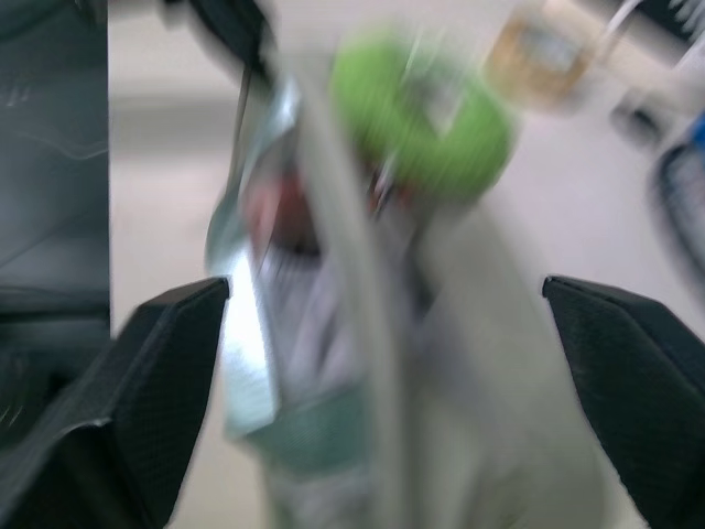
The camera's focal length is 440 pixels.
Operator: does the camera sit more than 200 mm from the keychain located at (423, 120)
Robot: no
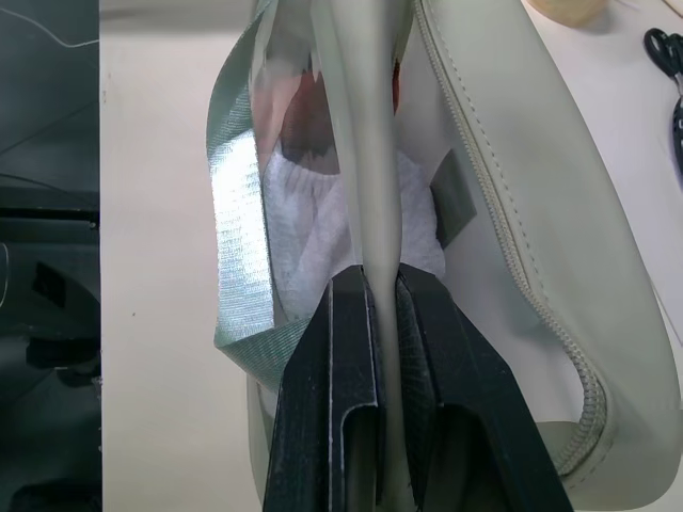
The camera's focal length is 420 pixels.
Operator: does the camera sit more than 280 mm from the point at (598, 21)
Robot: yes
